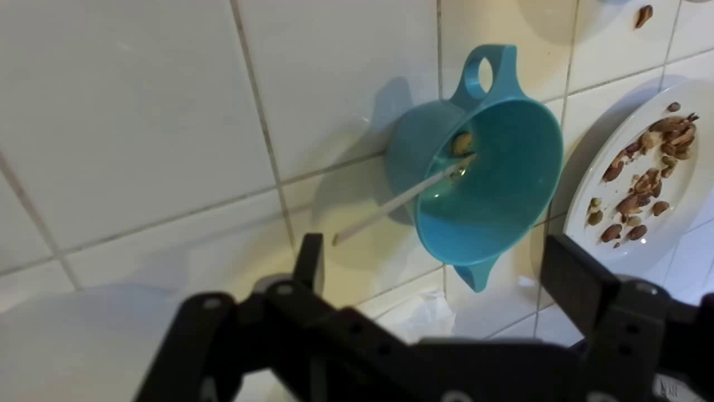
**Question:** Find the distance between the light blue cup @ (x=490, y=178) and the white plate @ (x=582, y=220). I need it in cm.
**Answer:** ~14 centimetres

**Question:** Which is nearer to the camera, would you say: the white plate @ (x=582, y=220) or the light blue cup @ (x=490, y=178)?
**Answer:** the light blue cup

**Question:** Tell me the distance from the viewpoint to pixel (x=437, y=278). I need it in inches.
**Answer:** ~13 inches

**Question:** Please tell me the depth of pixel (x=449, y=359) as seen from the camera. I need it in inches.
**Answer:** ~3 inches

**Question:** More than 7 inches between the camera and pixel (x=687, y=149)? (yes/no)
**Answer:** yes

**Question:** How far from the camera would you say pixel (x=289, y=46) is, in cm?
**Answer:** ~20 centimetres

